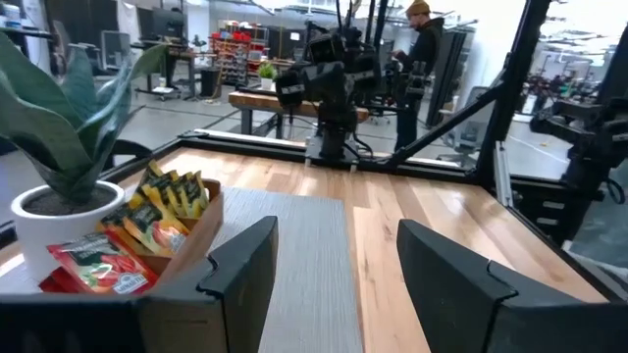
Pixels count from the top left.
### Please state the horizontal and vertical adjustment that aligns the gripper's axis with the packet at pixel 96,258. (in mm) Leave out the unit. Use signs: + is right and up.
[-199, -101]

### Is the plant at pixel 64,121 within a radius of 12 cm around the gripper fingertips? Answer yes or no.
No.

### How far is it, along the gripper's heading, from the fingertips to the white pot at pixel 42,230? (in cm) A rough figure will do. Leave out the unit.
17

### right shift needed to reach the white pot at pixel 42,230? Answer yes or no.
No.

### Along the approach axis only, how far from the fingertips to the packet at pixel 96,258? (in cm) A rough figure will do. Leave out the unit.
13

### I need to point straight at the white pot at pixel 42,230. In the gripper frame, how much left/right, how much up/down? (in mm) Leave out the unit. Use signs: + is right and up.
[-269, -92]

